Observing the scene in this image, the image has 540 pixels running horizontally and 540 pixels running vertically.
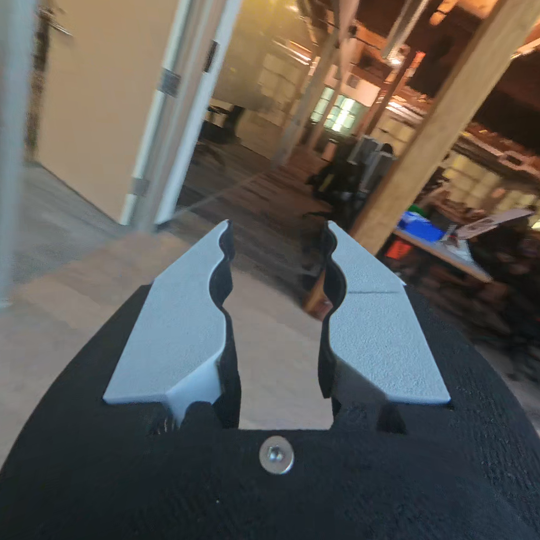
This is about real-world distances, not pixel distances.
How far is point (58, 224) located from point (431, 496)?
209.4 cm

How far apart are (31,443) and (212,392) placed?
0.112 ft

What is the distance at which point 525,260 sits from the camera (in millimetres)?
2777

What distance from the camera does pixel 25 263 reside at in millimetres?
1405

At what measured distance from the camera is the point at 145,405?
0.065 meters

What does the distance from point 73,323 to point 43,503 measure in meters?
1.453

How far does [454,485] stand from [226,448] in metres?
0.037

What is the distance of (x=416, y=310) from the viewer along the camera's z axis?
83mm

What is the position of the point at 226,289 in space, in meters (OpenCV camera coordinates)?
(-0.015, 0.006, 0.105)

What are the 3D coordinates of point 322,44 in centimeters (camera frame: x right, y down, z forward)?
(86.9, -370.9, 456.1)

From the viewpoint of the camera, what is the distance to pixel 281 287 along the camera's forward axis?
7.209 ft

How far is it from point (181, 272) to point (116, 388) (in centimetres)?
4.2

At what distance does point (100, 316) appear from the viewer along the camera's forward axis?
1355mm

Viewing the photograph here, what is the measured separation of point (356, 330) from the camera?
3.09 inches

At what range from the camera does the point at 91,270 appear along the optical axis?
1.537 meters

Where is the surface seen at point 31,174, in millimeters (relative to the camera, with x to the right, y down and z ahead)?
(-1604, -655, 2013)

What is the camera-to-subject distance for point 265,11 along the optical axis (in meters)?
2.097
